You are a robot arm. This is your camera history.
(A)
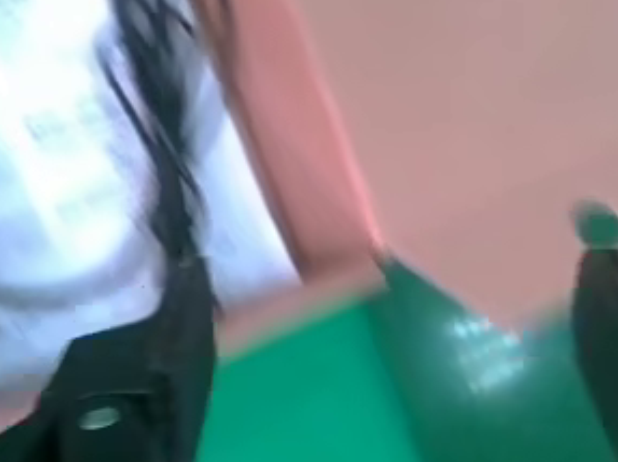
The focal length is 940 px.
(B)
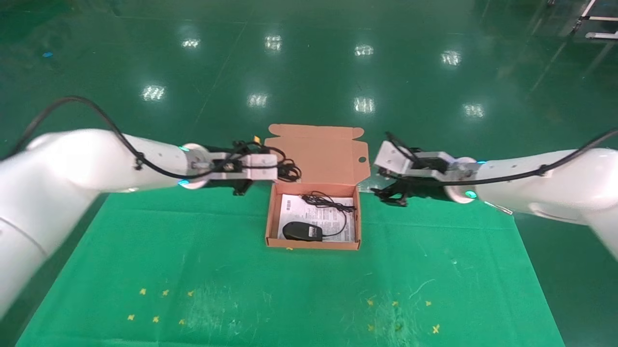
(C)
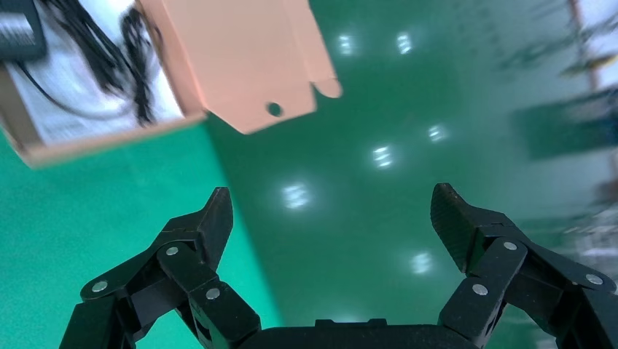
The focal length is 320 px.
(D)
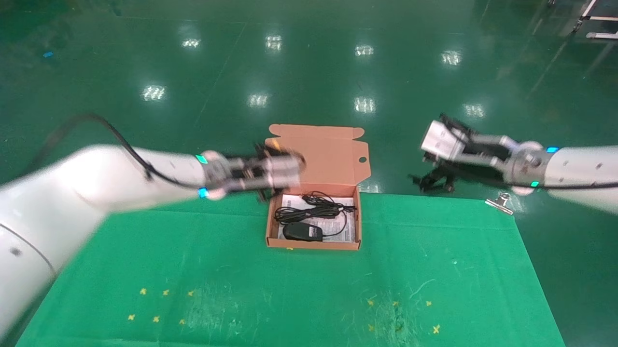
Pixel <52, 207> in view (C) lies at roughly 325 mm from the camera.
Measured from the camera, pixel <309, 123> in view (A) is 337 mm away.
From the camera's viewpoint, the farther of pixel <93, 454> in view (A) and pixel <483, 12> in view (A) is pixel <483, 12> in view (A).
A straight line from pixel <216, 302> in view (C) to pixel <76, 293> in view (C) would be 339 mm long.
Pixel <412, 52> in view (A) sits 344 mm from the camera.
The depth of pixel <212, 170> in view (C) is 438 mm.
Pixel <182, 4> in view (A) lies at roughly 366 mm from the camera.
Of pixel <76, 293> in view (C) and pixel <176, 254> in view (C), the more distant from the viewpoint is pixel <76, 293> in view (C).
